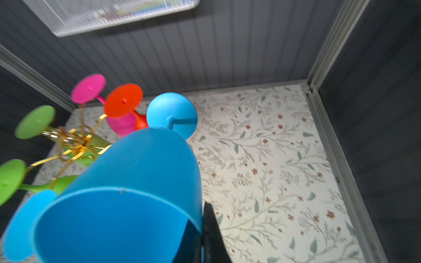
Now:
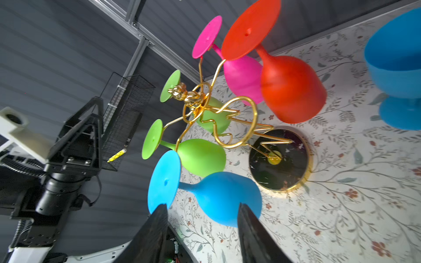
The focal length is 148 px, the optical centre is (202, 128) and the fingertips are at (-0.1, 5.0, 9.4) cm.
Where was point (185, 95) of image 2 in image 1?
[63, 136]
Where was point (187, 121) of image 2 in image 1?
[64, 159]
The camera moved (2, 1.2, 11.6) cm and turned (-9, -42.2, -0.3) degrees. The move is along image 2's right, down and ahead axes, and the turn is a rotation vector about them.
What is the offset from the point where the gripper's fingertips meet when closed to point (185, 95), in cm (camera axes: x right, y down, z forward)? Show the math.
Same point in image 1: (63, 136)
Lens distortion: small
With the camera's turn undone = (63, 136) rotated by (9, 42.2, 0.3) degrees = (199, 112)
Parallax in y = 112 - 95 = 17 px
Pixels from centre = 112 - 128 = -16 px
Depth = (focal length * move down - pixels from centre * move ahead) / parallax = (148 * 1.2 - (-16) * 11.6) / 17 = (177.6 - (-185.6)) / 17 = 363.2 / 17 = 21.4 cm
Right of the camera ~ -2.6 cm
Down from the camera ~ -4.5 cm
Offset = (right, down, depth) - fingertips = (-2.6, -4.5, 21.4) - (-0.1, 5.0, 9.4) = (-2.5, -9.5, 12.0) cm
If I closed now, would that point be between the fingertips? no
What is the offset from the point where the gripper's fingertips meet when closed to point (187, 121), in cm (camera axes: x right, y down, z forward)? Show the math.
Same point in image 1: (64, 159)
Lens distortion: small
With the camera's turn undone = (64, 159) rotated by (9, 42.2, 0.3) degrees = (201, 129)
Parallax in x = 201 - 187 = 14 px
Pixels from centre = 201 - 202 = -1 px
Depth = (focal length * move right - pixels from centre * move ahead) / parallax = (148 * 2 - (-1) * 11.6) / 14 = (296 - (-11.6)) / 14 = 307.6 / 14 = 22.0 cm
Right of the camera = (x - centre x) * depth / focal length = (187 - 202) * 22.0 / 148 = -2.2 cm
Down from the camera = (y - centre y) * depth / focal length = (121 - 128) * 22.0 / 148 = -1.0 cm
Offset = (right, down, depth) - fingertips = (-2.2, -1.0, 22.0) - (-0.1, 5.0, 9.4) = (-2.1, -6.0, 12.6) cm
If I closed now, would that point be between the fingertips? no
